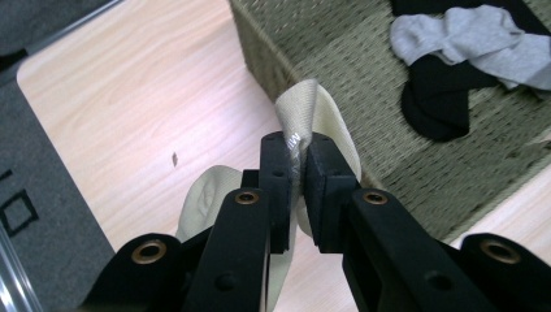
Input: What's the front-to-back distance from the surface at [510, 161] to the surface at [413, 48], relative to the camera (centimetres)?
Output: 8.1 cm
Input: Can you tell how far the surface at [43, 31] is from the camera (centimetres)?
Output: 107.0 cm
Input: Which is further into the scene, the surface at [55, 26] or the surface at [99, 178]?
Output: the surface at [55, 26]
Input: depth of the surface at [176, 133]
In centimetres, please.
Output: 33.7 cm
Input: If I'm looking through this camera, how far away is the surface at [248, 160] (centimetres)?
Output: 32.9 cm
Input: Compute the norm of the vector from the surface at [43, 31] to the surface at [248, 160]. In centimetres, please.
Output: 123.0 cm
